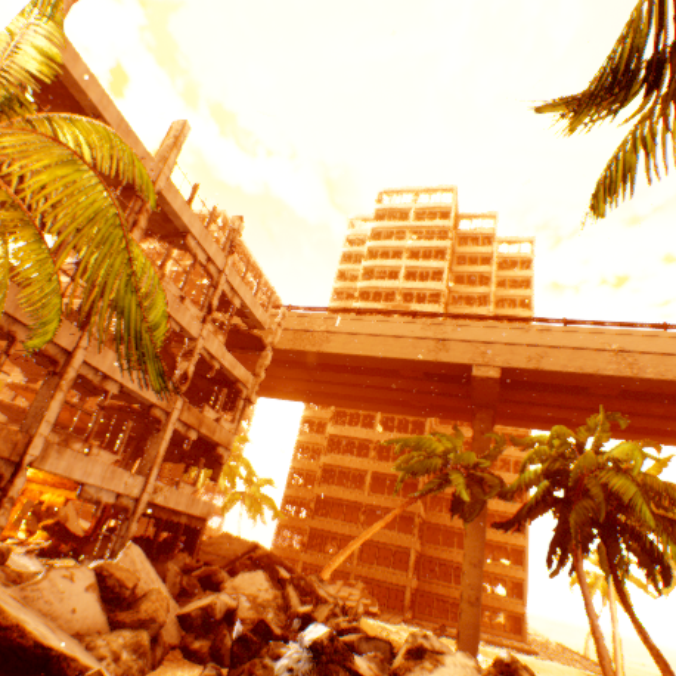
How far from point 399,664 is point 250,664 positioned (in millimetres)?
3181

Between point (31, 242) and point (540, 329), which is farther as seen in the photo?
point (540, 329)

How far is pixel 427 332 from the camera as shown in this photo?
31399 millimetres

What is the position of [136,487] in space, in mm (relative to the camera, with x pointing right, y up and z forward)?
(-6685, -4944, 15440)

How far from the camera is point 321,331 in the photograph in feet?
110

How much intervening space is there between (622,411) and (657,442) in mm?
6665

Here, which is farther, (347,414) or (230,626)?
(347,414)

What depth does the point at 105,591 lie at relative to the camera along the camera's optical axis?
11388mm

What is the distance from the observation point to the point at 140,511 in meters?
15.6

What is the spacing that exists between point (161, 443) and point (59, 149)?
13.1 meters

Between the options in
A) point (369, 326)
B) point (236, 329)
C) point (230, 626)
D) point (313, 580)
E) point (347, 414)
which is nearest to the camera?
point (230, 626)

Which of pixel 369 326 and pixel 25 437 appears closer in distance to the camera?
pixel 25 437

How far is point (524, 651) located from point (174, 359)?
1367 inches

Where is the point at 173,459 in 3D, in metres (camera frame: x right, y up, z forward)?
(-7.88, -5.79, 22.32)

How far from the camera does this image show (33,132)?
5321mm

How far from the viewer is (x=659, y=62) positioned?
5103 mm

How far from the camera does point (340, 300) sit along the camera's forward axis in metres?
65.8

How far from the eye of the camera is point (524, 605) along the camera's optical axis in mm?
46323

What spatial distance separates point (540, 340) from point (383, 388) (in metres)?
12.6

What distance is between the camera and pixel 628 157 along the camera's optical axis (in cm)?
666

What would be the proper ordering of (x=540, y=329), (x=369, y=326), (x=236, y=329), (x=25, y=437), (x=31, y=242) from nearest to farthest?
(x=31, y=242) → (x=25, y=437) → (x=236, y=329) → (x=540, y=329) → (x=369, y=326)

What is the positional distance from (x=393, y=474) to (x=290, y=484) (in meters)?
13.1

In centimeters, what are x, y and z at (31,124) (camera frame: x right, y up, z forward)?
(-378, 264, 568)
